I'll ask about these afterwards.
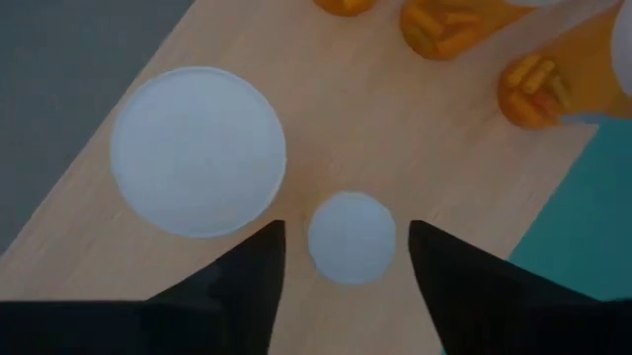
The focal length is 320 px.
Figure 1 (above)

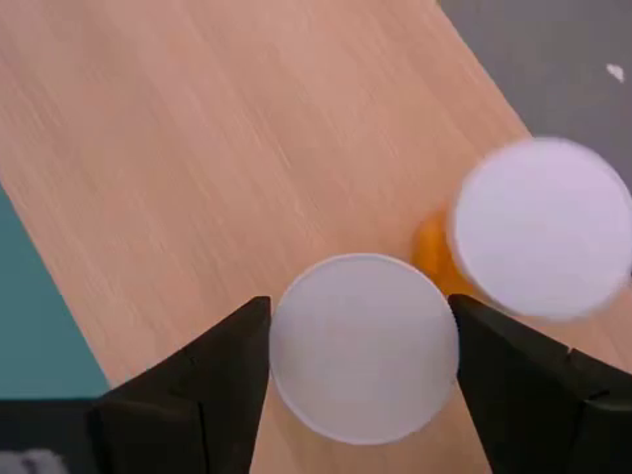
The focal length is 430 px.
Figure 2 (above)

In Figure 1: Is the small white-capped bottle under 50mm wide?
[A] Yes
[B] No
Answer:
[A]
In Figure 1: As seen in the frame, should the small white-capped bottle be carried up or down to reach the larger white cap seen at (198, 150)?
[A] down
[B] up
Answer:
[B]
